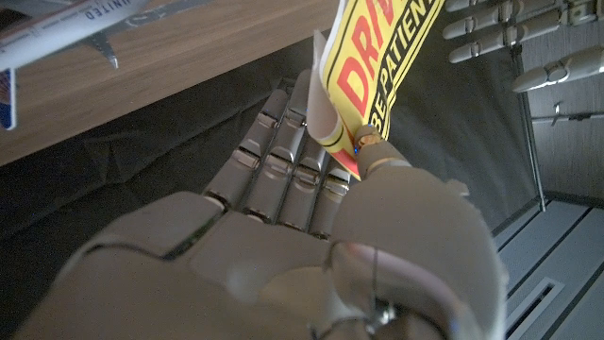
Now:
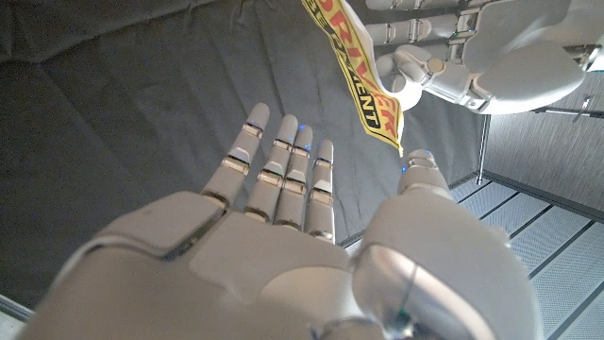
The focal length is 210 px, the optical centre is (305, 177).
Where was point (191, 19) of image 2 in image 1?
[240, 120]
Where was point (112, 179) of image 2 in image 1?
hidden
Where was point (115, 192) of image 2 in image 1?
hidden
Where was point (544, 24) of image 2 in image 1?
out of view
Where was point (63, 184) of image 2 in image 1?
hidden
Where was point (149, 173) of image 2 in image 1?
hidden
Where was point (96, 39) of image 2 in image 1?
[168, 153]
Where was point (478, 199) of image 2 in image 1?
[543, 224]
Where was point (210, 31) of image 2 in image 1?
hidden
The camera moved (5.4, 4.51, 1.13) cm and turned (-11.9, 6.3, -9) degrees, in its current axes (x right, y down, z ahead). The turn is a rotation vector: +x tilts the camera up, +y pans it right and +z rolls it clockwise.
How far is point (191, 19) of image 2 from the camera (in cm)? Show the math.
Same point in image 1: (240, 120)
Lens distortion: small, but non-square pixels can throw off triangulation
Depth ~ 40.3 cm
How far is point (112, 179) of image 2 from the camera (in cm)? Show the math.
Same point in image 1: hidden, so can't triangulate
Depth ~ 46.2 cm
